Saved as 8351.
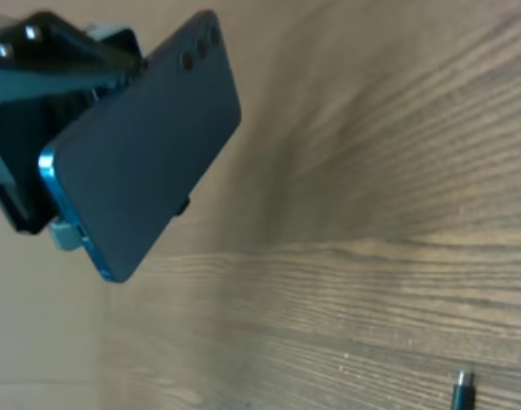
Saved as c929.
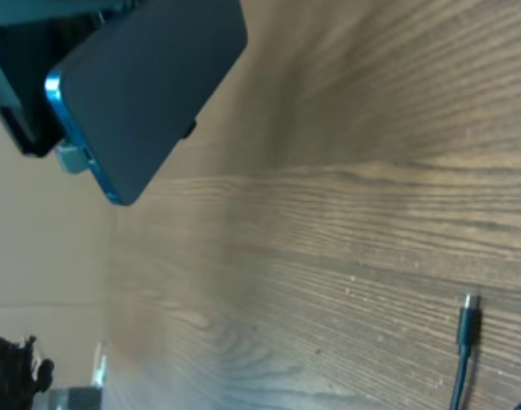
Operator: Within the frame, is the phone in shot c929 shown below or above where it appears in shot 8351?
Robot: Above
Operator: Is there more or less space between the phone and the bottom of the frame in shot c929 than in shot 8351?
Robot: More
